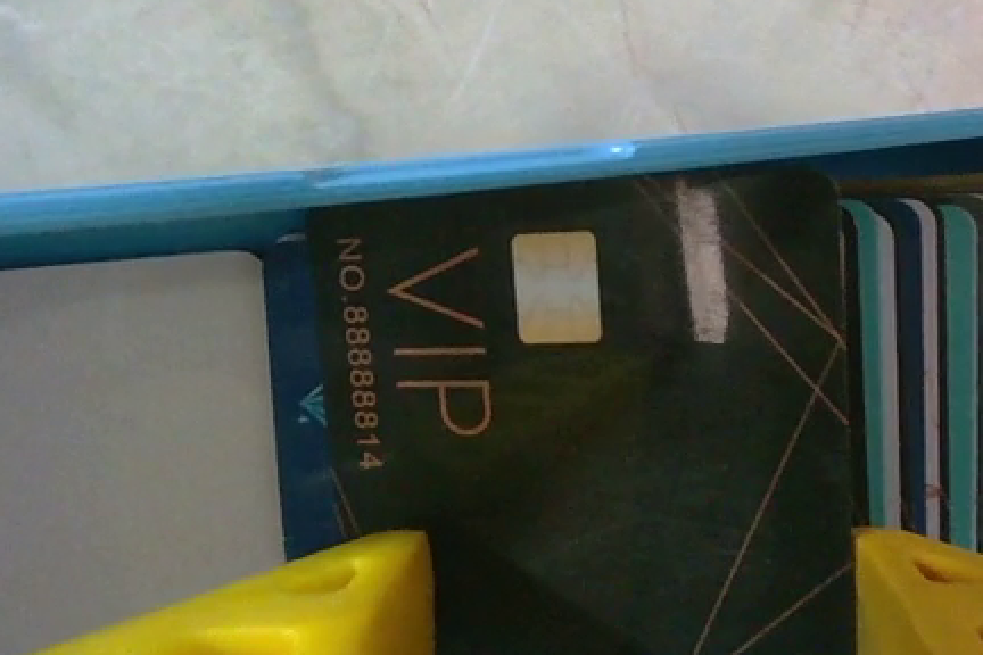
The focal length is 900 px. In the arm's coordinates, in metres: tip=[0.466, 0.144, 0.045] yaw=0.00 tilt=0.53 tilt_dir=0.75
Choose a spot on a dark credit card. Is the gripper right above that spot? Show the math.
Dark credit card: pixel (610, 426)
Where the gripper would land: (636, 583)
Offset right in the image ≈ -0.004 m
Offset up in the image ≈ 0.018 m
Image right, in the arm's axes = (cos(yaw), sin(yaw)) = (cos(0.00), sin(0.00)) = (1.000, 0.000)
Image up, in the arm's axes = (-sin(yaw), cos(yaw)) = (0.000, 1.000)
Move = offset right · image right + offset up · image up = -0.004 · (1.000, 0.000) + 0.018 · (0.000, 1.000) = (-0.004, 0.018) m
Target = tip + move = (0.466, 0.144) + (-0.004, 0.018) = (0.462, 0.162) m
Distance to move = √((-0.004)² + 0.018²) = 0.018 m
Lined up (within 0.02 m)? 0.018 < 0.02, so yes
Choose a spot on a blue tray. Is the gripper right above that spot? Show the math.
Blue tray: pixel (588, 164)
Where the gripper would land: (636, 583)
Offset right in the image ≈ -0.010 m
Offset up in the image ≈ 0.043 m
Image right, in the arm's axes = (cos(yaw), sin(yaw)) = (cos(0.00), sin(0.00)) = (1.000, 0.000)
Image up, in the arm's axes = (-sin(yaw), cos(yaw)) = (0.000, 1.000)
Move = offset right · image right + offset up · image up = -0.010 · (1.000, 0.000) + 0.043 · (0.000, 1.000) = (-0.010, 0.043) m
Target = tip + move = (0.466, 0.144) + (-0.010, 0.043) = (0.456, 0.187) m
Distance to move = √((-0.010)² + 0.043²) = 0.044 m
Lined up (within 0.02 m)? 0.044 ≥ 0.02, so no
